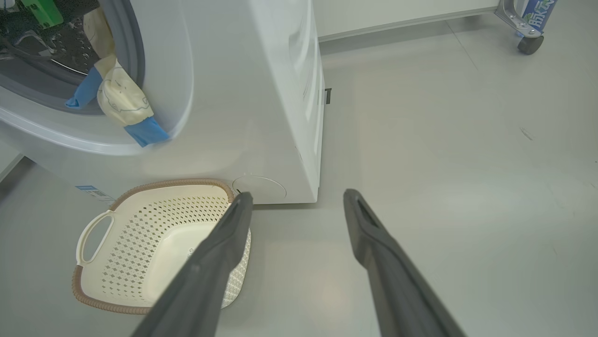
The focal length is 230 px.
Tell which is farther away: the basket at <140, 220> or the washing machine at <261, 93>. The basket.
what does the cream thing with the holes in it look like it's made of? It looks like molded plastic.
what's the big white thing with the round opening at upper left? It looks like a front-loading washer or dryer.
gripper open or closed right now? Open, fingers apart
